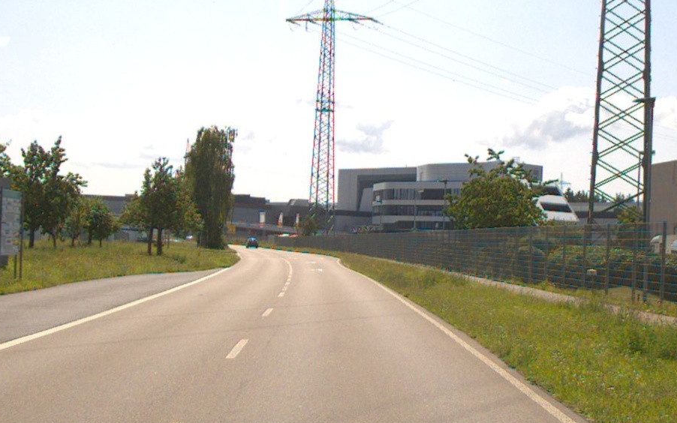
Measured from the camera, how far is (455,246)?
63933 mm

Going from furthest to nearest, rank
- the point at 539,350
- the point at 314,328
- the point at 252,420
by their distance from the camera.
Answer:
the point at 314,328 → the point at 539,350 → the point at 252,420

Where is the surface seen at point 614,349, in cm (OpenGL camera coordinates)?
(393, -187, -1719)

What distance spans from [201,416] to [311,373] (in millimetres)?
3697

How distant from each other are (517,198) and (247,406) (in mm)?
51462

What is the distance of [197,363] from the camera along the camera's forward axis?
49.1 feet

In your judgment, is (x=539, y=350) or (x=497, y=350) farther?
(x=497, y=350)

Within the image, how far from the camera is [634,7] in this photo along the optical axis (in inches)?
2584

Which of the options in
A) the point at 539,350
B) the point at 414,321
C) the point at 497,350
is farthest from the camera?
the point at 414,321

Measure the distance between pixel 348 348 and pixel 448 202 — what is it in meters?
50.3

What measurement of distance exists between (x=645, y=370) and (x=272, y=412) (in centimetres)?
522

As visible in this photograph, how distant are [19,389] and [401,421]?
4176 millimetres

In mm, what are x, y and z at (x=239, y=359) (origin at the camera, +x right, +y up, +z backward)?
(-1275, -1816, -15550)

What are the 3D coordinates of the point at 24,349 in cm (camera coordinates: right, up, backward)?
(-426, -179, -1646)

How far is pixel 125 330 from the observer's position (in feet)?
65.8

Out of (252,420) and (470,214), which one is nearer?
(252,420)

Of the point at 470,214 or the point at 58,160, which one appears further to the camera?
the point at 58,160

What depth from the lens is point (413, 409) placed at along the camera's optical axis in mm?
11006

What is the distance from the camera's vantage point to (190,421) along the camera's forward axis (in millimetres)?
10249

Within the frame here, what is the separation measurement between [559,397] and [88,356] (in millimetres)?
6447

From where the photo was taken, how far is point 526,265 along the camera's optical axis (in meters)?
44.9

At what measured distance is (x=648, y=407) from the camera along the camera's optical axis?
1092cm

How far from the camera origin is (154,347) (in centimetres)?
1711
